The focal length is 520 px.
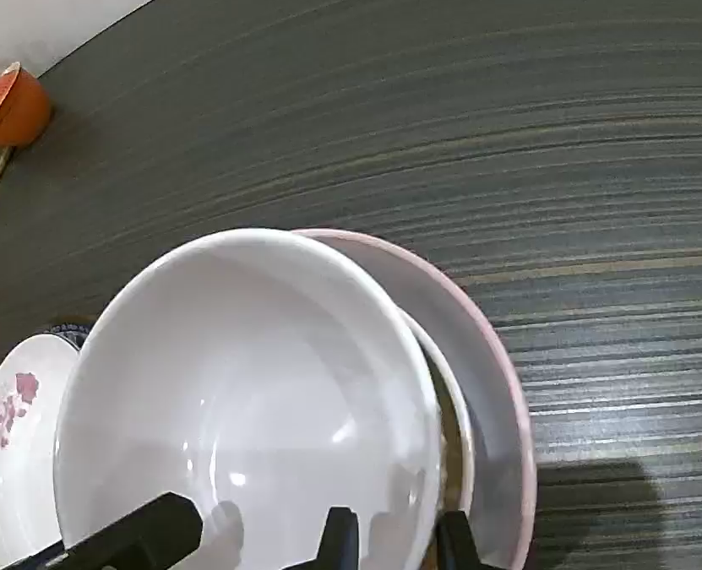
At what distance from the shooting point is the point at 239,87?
0.330 meters

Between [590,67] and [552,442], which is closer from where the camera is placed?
[552,442]

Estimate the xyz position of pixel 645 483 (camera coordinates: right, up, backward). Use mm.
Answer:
(108, -69, -158)

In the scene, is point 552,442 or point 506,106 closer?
point 552,442

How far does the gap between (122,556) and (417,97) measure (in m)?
0.247

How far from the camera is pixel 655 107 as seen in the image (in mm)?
212

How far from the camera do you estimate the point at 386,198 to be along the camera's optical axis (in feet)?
0.816

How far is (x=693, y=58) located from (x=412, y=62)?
154mm

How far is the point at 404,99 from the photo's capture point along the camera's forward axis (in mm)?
269

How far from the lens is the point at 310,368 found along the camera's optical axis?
0.150m

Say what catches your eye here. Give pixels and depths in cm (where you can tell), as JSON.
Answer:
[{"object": "large white bowl", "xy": [240, 426], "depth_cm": 15.6}, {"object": "orange lidded cup", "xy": [11, 106], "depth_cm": 40.6}, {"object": "pink plate", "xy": [489, 383]}, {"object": "smaller brown-rimmed bowl", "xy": [454, 426]}]

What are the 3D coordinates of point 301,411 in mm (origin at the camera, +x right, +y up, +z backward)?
(-15, -37, -152)

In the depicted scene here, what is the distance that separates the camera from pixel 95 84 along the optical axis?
440 millimetres

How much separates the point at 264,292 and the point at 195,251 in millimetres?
23

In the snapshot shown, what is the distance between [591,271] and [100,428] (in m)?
0.189

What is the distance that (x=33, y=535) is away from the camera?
0.783 feet

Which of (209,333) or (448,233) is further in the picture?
(448,233)

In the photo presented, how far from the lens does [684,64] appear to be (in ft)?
0.701
